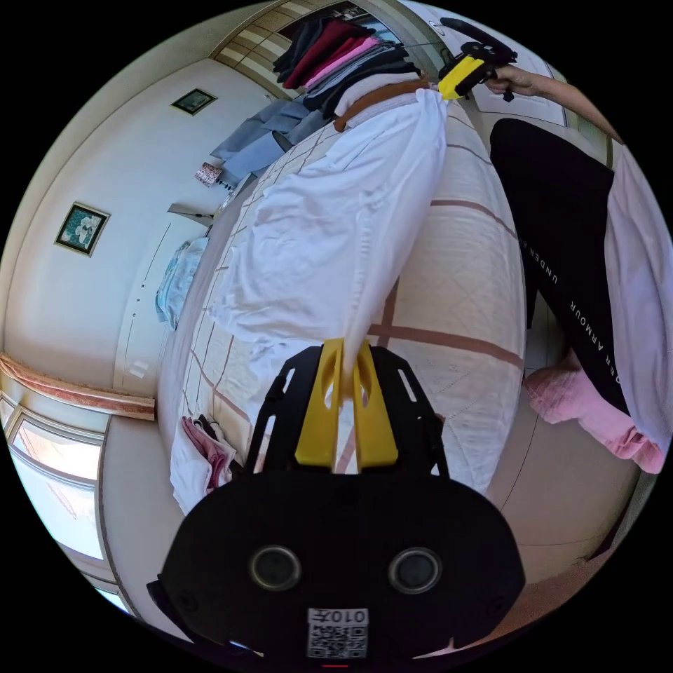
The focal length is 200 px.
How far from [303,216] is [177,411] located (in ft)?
3.524

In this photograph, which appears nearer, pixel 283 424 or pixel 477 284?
pixel 283 424

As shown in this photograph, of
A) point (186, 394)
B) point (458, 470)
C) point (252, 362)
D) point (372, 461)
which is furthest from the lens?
point (186, 394)

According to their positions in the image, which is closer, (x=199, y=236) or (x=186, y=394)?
(x=186, y=394)

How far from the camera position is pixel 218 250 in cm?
88.4

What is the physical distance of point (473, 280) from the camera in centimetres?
17.6

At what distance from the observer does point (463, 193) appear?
0.635 ft

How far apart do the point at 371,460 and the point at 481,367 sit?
0.533 feet

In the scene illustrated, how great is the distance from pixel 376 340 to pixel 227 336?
1.419ft

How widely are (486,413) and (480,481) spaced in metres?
0.072

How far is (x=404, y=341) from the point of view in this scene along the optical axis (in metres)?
0.203

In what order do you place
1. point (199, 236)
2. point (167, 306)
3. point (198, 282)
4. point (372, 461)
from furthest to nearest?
point (199, 236), point (167, 306), point (198, 282), point (372, 461)

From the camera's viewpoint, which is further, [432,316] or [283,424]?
[432,316]

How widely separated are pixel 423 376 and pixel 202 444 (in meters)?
0.440

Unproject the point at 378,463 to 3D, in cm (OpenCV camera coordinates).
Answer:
(1.4, 4.2, 6.1)

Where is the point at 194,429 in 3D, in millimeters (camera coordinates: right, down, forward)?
(-338, 200, 358)

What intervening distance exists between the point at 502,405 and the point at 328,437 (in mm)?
183

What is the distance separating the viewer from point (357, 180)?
32.7 cm

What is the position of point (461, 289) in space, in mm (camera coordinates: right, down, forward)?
(130, -57, 181)

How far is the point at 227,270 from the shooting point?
2.081ft

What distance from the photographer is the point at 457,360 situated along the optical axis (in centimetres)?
17.3

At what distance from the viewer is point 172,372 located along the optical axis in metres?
0.998

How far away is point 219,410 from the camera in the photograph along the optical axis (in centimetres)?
42.8
